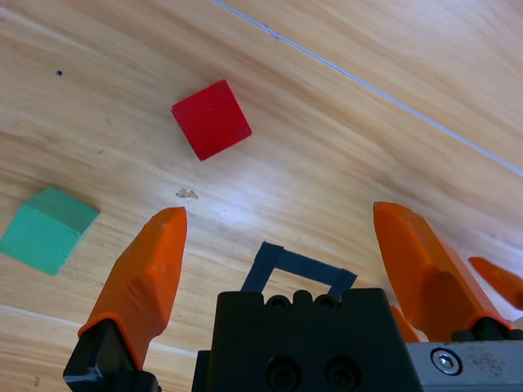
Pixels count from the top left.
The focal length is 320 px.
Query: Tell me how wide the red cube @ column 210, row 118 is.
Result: 1.5 inches
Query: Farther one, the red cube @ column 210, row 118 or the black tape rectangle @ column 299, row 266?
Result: the black tape rectangle
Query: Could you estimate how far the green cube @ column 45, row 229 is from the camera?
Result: 8.3 inches
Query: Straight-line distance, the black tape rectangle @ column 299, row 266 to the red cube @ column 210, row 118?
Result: 6.4 inches
